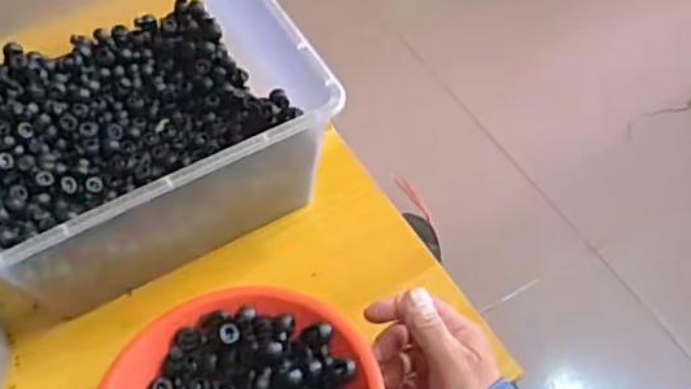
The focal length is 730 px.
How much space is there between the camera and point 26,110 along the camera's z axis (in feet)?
2.181

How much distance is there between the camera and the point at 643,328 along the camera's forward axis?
115.1 cm

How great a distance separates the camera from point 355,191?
2.194ft

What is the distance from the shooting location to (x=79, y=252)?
0.552 m

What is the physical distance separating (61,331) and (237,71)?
0.968 feet

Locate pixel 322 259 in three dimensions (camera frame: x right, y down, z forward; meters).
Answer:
(-0.021, 0.058, 0.638)

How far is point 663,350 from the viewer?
112.6cm

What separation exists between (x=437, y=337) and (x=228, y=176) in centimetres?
21.6

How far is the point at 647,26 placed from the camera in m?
1.439

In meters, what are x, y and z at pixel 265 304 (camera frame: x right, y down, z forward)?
(-0.058, 0.080, 0.524)

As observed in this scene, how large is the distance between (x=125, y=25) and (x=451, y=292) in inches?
16.37

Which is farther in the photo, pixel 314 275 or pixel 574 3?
pixel 574 3

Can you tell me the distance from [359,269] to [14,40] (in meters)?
0.388

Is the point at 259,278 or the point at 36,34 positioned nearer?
the point at 259,278

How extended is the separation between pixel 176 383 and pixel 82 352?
13.4cm

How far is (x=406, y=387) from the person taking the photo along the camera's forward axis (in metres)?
0.536

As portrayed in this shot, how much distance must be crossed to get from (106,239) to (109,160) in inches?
5.77

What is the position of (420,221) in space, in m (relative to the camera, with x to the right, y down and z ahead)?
(0.121, 0.045, 1.182)

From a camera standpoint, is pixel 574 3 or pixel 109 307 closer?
pixel 109 307

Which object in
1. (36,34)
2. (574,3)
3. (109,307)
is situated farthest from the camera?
(574,3)

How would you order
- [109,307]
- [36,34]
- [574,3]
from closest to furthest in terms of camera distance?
[109,307]
[36,34]
[574,3]

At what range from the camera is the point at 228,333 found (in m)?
0.504

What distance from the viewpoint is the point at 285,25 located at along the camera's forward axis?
60.4cm
